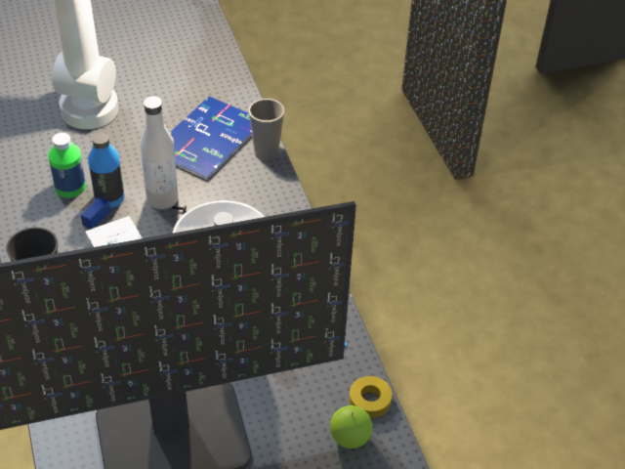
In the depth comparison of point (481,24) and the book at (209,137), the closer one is the book at (209,137).
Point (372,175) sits eleven feet from the camera.
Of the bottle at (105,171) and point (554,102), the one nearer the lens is the bottle at (105,171).
